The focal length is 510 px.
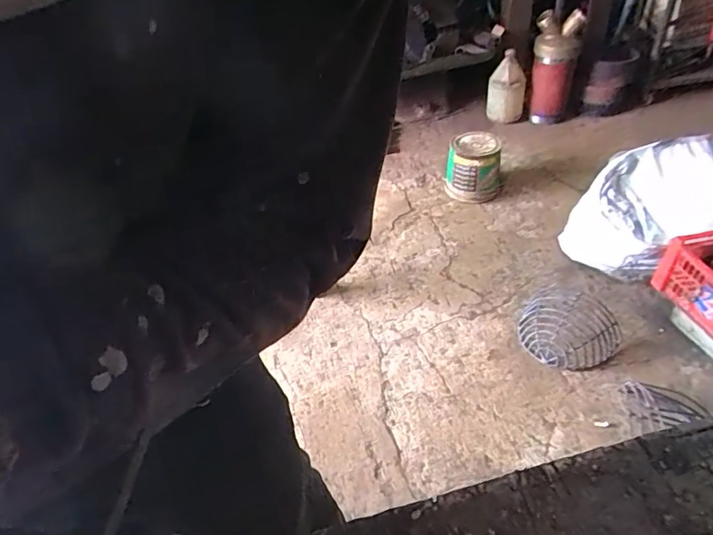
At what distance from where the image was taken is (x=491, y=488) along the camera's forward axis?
0.610 feet

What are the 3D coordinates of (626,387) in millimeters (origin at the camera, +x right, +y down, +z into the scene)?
(618, 274, 1174)

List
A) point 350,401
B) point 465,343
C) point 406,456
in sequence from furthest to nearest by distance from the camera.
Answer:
point 465,343 > point 350,401 > point 406,456

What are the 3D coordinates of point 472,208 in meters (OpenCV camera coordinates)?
(0.412, -0.210, 1.815)

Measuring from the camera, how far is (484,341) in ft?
4.52

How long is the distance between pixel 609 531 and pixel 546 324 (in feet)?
3.90

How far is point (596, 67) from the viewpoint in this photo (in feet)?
6.63

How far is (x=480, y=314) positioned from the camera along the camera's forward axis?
4.713 feet

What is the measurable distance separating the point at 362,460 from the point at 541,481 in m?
1.02

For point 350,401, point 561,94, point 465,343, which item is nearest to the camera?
point 350,401

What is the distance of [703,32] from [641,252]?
1048 millimetres

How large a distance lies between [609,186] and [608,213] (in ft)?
0.22

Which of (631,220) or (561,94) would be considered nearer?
(631,220)

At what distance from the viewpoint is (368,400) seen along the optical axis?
4.121 feet

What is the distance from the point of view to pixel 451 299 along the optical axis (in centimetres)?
148.9

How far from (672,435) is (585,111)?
2.08 metres

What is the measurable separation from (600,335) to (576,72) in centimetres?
112.3

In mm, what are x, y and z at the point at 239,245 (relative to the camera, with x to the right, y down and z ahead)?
(-56, -11, 244)

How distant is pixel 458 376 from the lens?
4.216 feet

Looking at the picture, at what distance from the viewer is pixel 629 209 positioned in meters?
1.26

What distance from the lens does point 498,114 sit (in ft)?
6.77

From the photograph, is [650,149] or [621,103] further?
[621,103]
